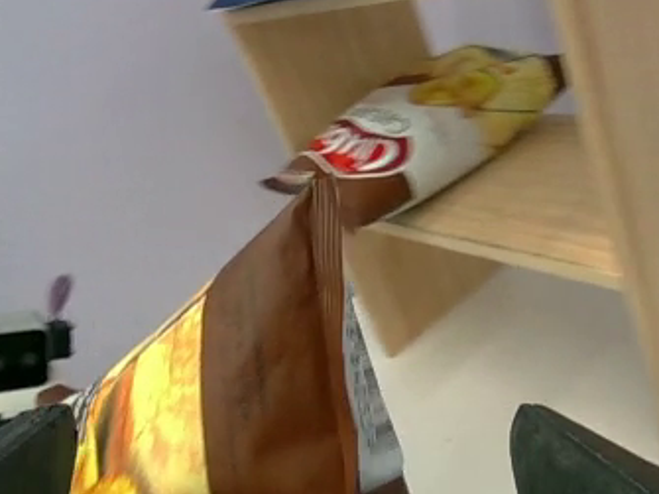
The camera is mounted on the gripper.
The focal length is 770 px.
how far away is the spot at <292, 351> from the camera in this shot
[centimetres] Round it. 20 cm
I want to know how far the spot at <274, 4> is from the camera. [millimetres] 650 mm
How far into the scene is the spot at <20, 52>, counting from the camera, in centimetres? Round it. 82 cm
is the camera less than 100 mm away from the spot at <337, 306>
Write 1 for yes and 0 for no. 0
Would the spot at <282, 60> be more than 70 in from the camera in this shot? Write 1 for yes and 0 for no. 0
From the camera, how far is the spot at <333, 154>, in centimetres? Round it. 72 cm
